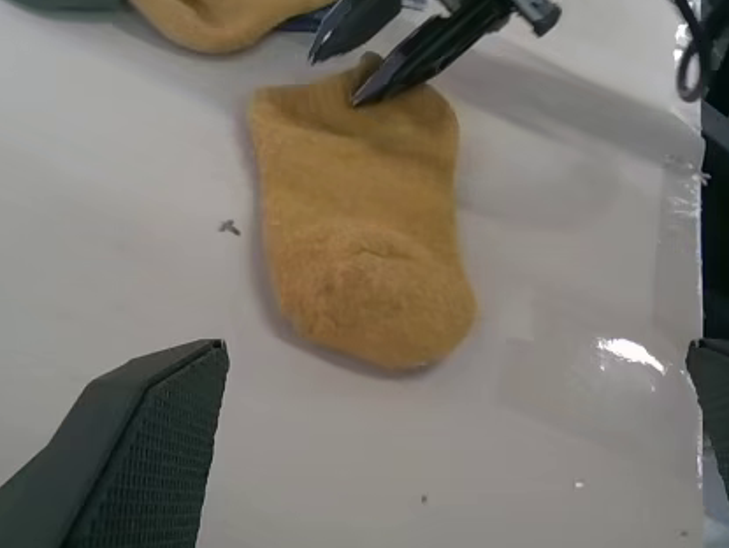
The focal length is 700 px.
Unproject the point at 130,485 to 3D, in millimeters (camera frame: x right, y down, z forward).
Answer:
(-24, 21, 69)

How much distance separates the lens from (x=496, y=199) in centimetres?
29.2

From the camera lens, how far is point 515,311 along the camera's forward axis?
0.799ft

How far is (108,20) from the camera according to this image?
12.59 inches

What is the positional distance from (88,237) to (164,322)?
4.2 cm

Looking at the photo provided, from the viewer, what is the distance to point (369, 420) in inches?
7.65

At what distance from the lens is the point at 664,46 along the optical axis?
0.47 m

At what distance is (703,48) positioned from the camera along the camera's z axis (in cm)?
36.2

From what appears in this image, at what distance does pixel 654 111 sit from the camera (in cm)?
39.2

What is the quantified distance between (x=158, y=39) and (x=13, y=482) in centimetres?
28.6

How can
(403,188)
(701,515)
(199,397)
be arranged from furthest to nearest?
(403,188), (701,515), (199,397)

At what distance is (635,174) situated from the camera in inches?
13.23

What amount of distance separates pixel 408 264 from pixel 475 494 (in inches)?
3.24

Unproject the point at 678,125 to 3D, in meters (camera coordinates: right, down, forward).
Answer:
(0.177, -0.084, 0.387)

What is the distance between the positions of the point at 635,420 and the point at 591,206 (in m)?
0.12

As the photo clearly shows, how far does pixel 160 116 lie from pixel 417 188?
104mm

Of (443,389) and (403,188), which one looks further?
(403,188)

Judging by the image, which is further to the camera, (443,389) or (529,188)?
(529,188)

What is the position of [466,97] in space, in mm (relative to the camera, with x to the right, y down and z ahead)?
(50, -87, 347)

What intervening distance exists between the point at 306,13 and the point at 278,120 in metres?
0.11

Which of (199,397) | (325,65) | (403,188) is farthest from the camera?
(325,65)

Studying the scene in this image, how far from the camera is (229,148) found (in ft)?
0.89
